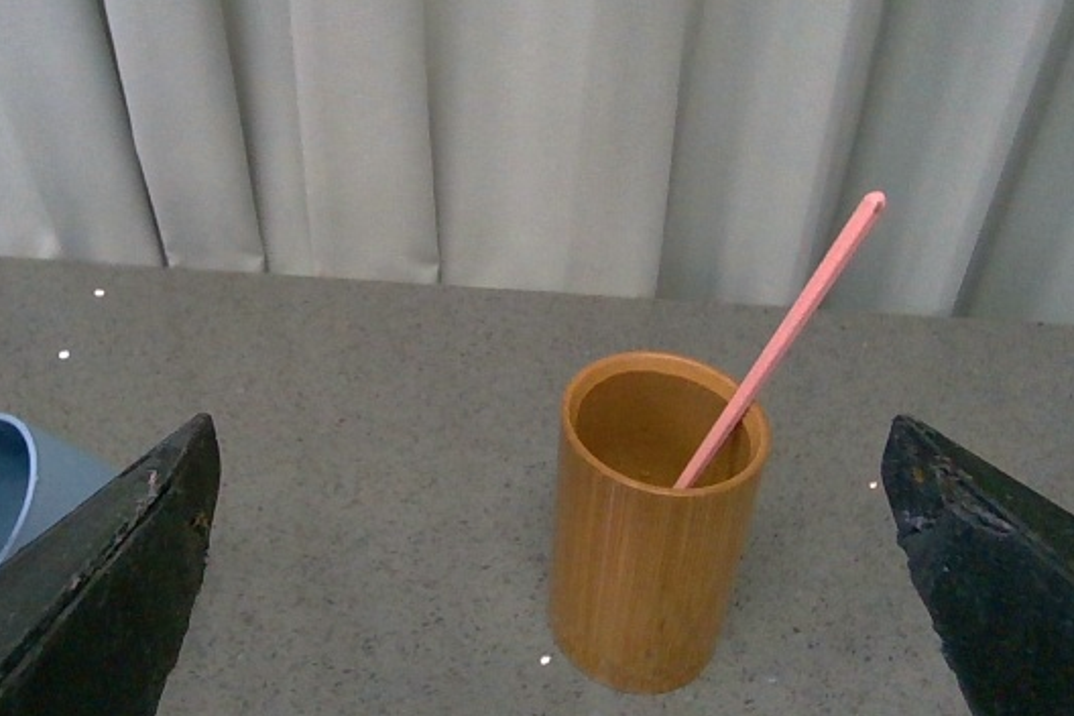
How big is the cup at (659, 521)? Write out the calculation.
Physical size ≈ 15.0 cm
Opposite edges: (649, 693), (670, 354)
Size in pixels = √((670 − 649)² + (693 − 354)²) = 340 px
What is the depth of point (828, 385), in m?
0.537
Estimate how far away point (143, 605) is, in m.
0.081
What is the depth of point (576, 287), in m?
0.626
